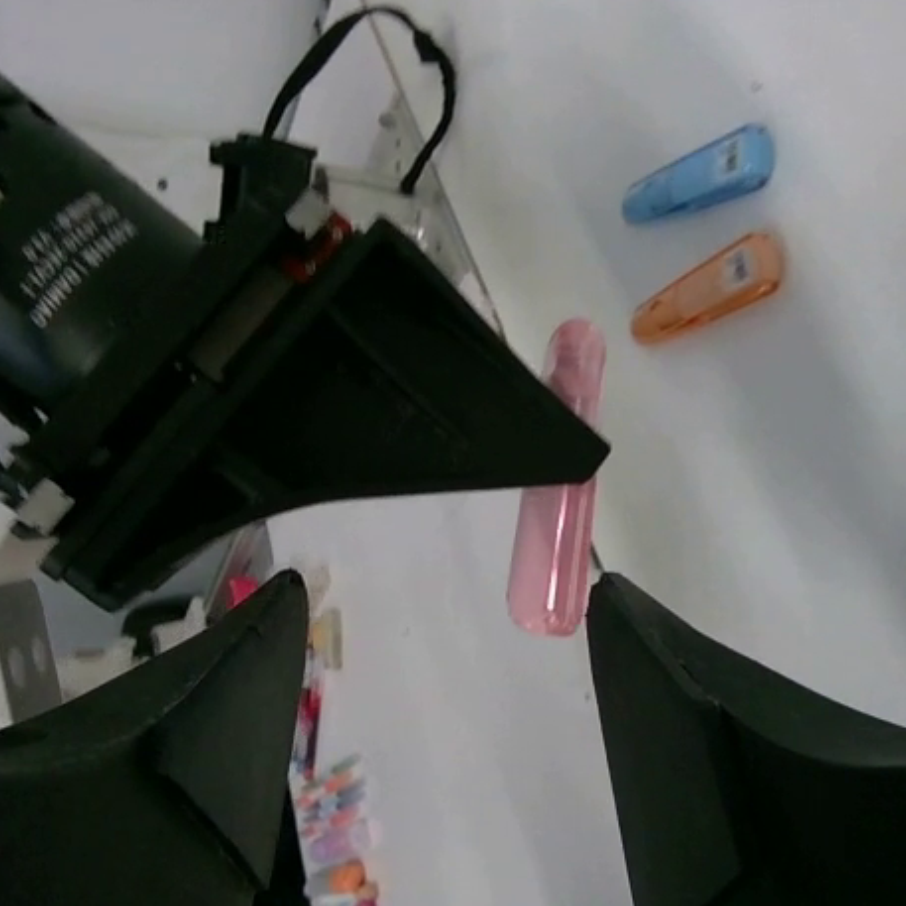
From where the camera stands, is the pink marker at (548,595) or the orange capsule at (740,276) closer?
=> the pink marker
